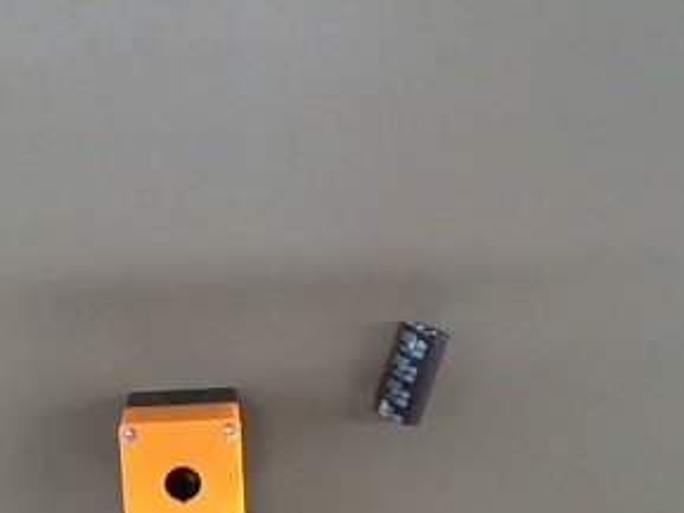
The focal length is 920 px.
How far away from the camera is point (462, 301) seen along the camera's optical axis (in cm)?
61.3

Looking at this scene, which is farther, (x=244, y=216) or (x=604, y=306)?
(x=604, y=306)

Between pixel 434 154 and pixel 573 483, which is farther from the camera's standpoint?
pixel 573 483

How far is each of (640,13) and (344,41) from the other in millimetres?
188

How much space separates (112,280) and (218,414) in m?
0.112

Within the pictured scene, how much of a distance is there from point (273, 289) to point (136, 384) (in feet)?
0.359

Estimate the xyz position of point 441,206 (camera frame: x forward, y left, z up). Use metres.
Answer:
(0.600, -0.062, 0.032)

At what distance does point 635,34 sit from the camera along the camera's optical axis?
600 millimetres

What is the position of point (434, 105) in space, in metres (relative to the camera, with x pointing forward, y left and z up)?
(0.588, -0.057, 0.096)

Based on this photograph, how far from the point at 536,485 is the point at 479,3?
0.323 meters

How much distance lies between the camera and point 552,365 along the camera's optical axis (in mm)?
630

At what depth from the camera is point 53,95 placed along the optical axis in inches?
21.70

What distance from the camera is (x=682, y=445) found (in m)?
0.654

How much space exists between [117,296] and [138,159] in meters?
0.090

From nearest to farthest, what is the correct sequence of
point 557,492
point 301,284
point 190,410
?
1. point 190,410
2. point 301,284
3. point 557,492

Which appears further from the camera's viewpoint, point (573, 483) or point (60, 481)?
point (573, 483)

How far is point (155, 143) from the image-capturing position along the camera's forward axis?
56.6 cm

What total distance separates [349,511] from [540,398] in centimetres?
15.0

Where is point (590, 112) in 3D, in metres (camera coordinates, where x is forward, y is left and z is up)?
(0.604, -0.156, 0.092)

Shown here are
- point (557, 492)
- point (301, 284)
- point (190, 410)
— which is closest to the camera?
point (190, 410)

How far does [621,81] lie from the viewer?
1.981 feet

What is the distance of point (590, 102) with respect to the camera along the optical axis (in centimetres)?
60.3

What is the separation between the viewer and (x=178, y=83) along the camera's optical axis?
0.562 meters
